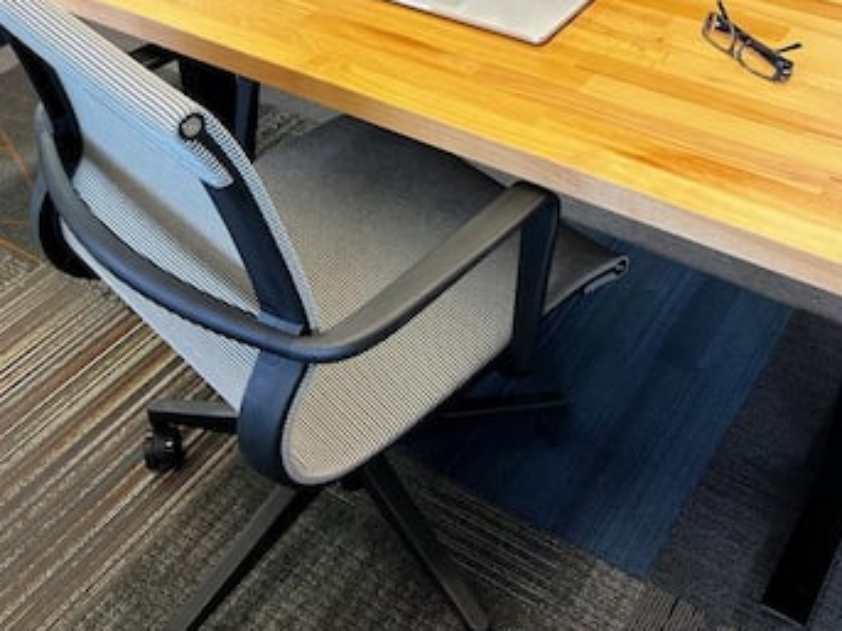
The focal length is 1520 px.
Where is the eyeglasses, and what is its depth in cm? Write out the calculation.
Position in the image: (747, 47)
Endpoints: (705, 18), (791, 74)
Apparent span = √((791 - 705)² + (74 - 18)²) = 103 px
Real span ≈ 12.6 cm
Depth = focal length · real span / apparent span = 1520 · 12.6 / 103 = 185.9 cm
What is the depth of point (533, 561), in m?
2.034
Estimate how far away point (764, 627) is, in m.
1.959
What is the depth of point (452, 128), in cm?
174.1
